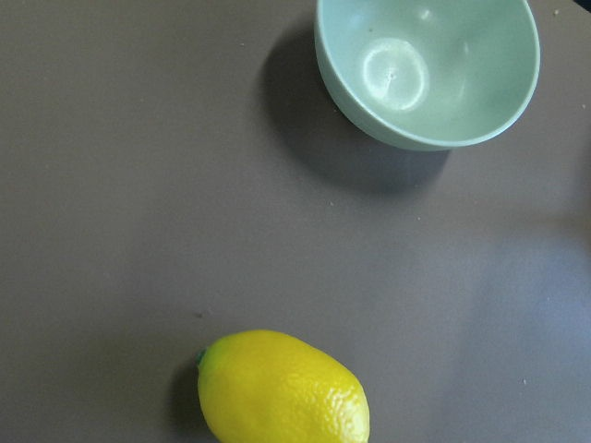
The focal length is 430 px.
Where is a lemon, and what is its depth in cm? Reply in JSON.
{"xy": [282, 392], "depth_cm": 18.3}
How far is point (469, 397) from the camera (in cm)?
26.6
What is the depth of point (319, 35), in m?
0.222
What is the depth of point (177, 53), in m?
0.260
